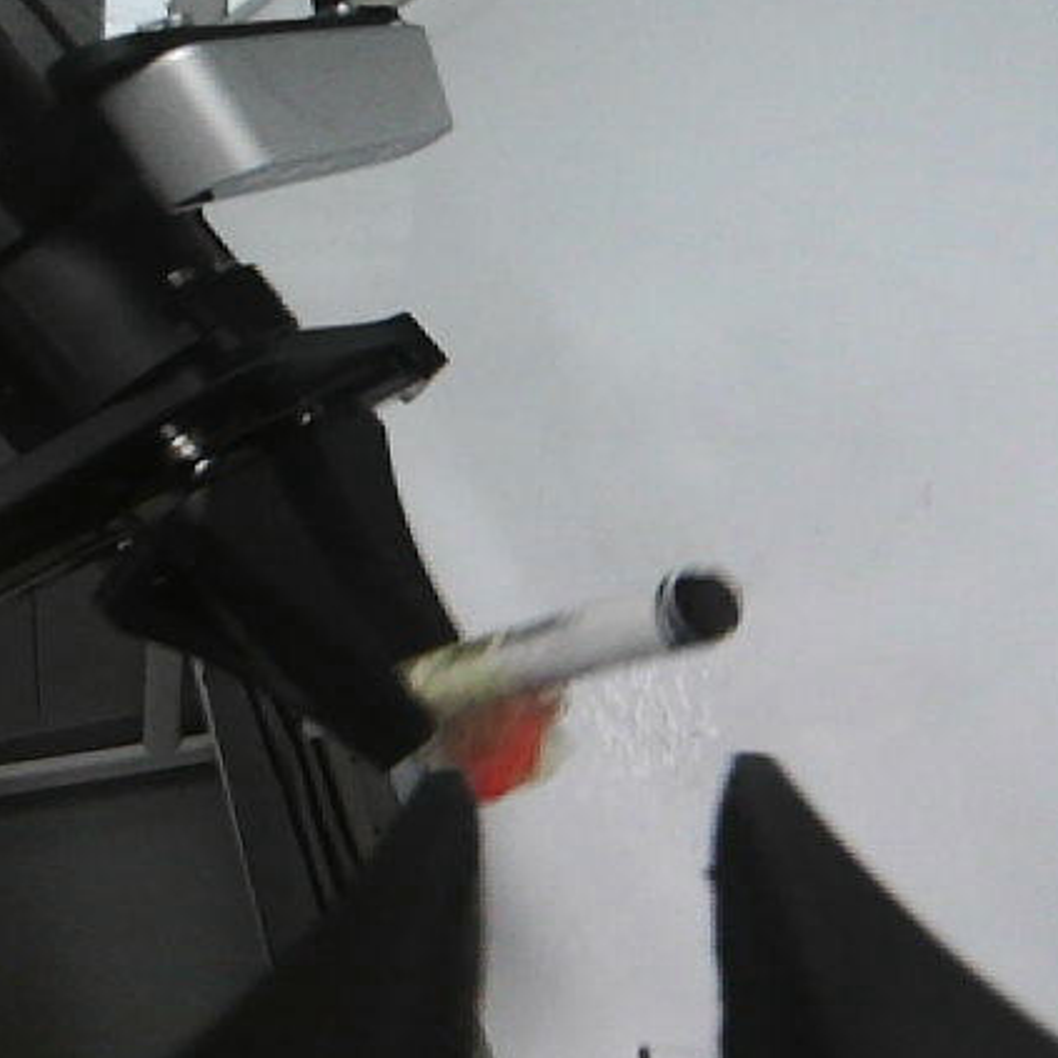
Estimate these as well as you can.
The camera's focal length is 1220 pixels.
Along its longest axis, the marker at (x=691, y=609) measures 7.3 cm.
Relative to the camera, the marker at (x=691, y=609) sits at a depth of 23.9 cm.
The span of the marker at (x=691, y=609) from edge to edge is 1.4 cm.
